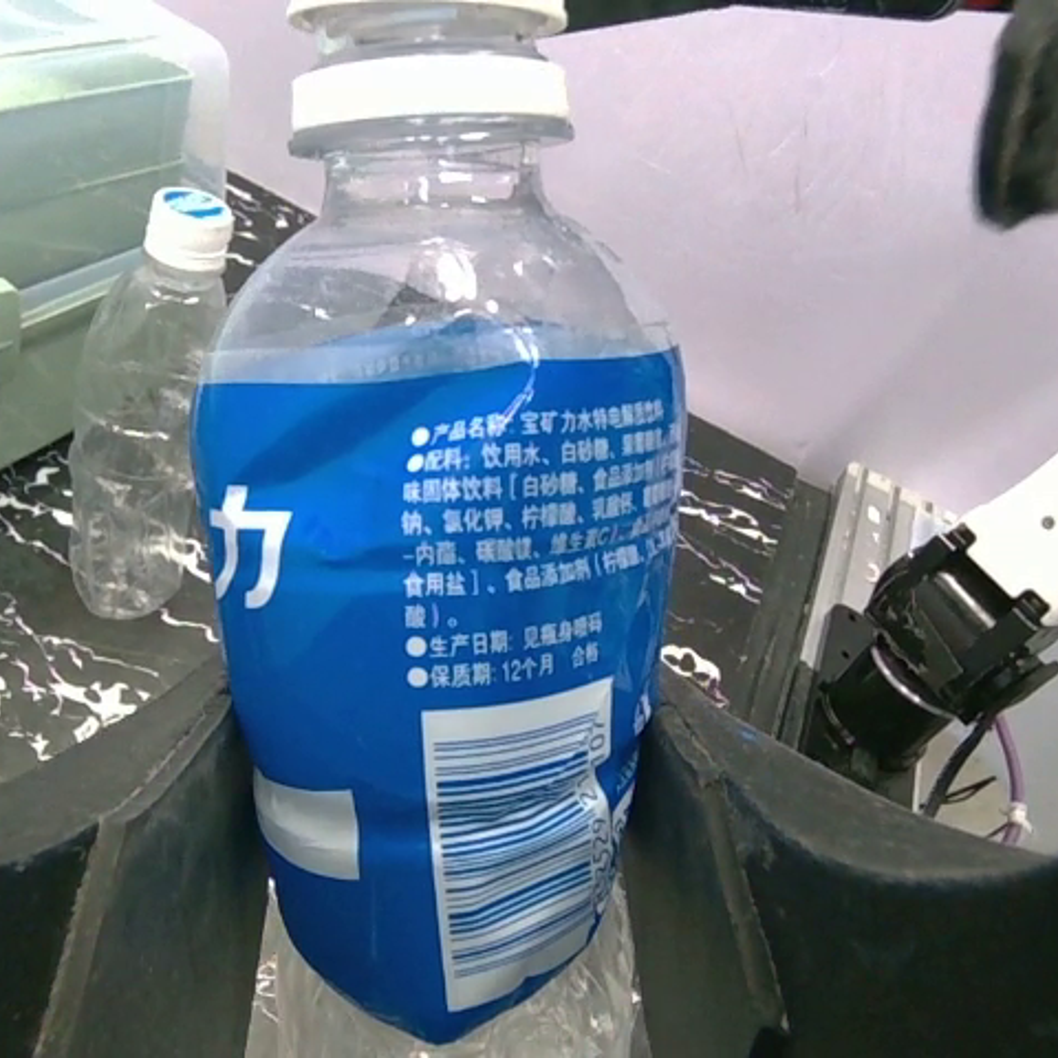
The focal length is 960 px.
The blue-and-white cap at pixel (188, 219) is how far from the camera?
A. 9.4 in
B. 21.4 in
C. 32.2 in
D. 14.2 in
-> D
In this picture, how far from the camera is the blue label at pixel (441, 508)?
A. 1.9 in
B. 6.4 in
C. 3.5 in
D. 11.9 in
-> C
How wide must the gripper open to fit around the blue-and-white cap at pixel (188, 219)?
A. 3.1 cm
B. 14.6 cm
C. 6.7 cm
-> A
